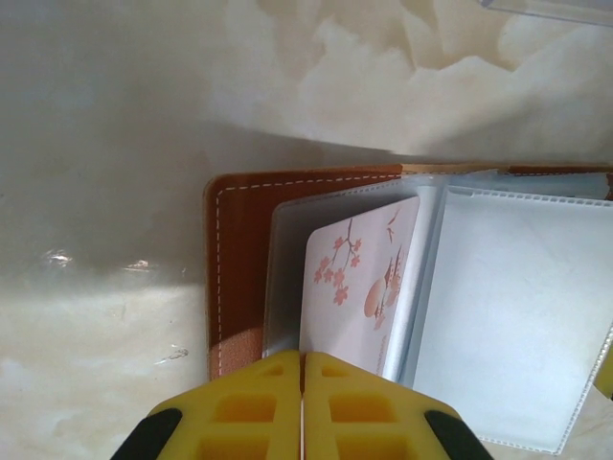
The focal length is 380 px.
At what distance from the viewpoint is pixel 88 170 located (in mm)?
88

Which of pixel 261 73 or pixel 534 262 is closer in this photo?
pixel 261 73

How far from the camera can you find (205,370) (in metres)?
0.124

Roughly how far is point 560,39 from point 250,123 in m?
0.098

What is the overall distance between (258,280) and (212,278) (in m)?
0.013

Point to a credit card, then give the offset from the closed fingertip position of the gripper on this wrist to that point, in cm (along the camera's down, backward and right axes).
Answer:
[356, 282], offset (-2.1, -0.7, 1.4)

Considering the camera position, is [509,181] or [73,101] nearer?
[73,101]

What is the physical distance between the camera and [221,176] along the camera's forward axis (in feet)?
0.322

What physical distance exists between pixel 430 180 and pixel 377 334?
0.169ft

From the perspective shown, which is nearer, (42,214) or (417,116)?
(42,214)

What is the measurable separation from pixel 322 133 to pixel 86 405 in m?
0.109

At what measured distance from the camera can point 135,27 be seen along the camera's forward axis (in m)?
0.079

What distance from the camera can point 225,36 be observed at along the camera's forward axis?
8.5 centimetres

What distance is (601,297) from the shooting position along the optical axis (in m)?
0.119

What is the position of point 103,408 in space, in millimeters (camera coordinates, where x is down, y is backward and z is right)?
(56, -118, -62)

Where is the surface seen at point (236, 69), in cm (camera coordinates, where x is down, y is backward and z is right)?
(-3.9, -8.9, -1.5)

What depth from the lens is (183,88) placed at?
0.087 m

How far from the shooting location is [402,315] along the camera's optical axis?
13.1 cm
